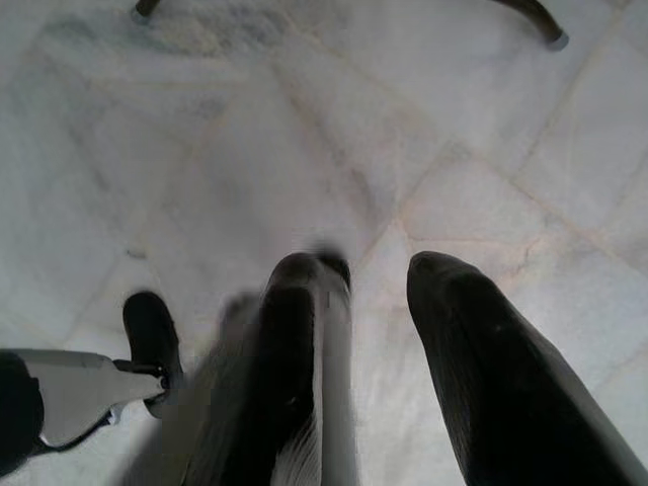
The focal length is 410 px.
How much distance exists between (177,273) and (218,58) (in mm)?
346

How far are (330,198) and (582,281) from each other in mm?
405

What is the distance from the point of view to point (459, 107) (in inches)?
24.50

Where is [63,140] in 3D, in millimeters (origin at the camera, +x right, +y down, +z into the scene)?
(-424, -160, 660)

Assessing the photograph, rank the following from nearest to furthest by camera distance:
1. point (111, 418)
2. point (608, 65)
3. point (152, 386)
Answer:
point (111, 418), point (152, 386), point (608, 65)

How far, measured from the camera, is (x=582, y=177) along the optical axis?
618 mm

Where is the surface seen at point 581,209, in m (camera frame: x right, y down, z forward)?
(0.390, -0.045, 0.619)

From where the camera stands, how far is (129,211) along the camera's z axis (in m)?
0.654

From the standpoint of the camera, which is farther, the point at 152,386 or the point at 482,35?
the point at 482,35

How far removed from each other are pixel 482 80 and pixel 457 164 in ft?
0.437

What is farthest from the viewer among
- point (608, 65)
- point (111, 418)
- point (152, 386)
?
point (608, 65)

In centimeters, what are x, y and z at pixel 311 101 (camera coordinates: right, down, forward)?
(-2.1, -21.2, 63.3)

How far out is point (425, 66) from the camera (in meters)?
0.624

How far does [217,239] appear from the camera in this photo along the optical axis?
646mm

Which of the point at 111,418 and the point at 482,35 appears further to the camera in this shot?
the point at 482,35

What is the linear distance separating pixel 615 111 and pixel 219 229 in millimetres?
629

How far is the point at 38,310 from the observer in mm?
666

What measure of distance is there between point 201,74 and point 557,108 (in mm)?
549

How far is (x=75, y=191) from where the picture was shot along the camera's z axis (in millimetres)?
659

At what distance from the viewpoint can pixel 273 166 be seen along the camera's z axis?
2.092 ft

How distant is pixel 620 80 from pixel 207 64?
62.9 centimetres

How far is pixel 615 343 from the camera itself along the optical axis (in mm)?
623
